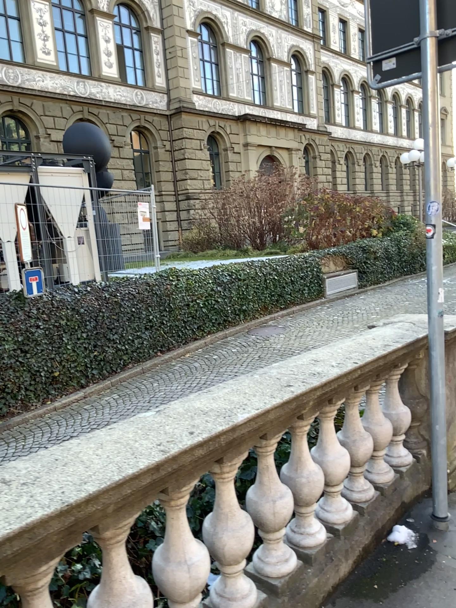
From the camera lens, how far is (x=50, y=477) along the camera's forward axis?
1.24m

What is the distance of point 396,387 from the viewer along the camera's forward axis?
310 centimetres

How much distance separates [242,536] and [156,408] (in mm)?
622

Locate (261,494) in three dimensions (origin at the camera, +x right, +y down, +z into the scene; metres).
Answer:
(0.14, 0.79, 2.02)

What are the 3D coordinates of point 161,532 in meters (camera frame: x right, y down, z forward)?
(-0.27, 0.96, 2.05)

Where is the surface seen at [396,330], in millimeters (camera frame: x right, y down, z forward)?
(964, 186, 2852)

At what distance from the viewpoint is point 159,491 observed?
1.59m

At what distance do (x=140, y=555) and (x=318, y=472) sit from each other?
0.90m

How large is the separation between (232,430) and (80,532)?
544 millimetres

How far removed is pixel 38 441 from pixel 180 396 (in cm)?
53

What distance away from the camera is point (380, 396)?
9.39 ft

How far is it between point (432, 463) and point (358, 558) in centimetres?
67

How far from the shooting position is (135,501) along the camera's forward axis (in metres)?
1.47

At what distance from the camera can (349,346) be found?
2.48 meters

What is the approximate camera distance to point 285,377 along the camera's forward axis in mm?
2004

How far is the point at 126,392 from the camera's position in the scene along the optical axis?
1.90 metres

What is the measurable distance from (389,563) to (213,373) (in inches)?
54.2

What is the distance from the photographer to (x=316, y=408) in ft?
7.34
